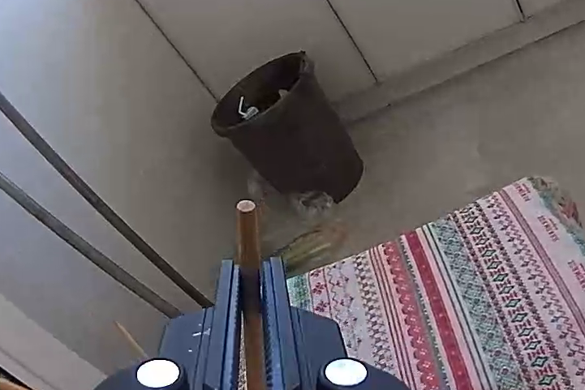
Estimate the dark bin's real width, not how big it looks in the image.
about 21.7 centimetres
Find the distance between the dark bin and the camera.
about 104.5 centimetres
